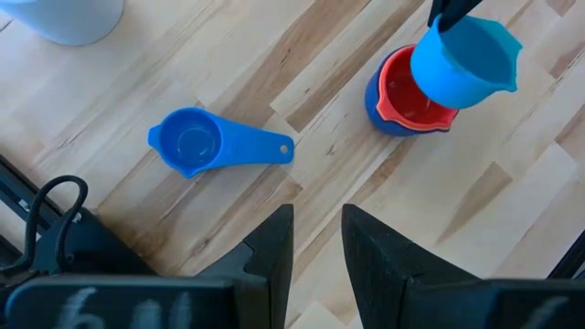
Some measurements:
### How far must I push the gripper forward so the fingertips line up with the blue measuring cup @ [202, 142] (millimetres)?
Roughly 192 mm ahead of the tips.

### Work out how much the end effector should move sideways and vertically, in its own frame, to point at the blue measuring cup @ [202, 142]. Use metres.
Shift 0.103 m to the left and 0.023 m down.

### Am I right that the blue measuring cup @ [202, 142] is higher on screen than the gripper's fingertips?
Yes.

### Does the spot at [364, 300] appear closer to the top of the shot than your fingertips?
No.

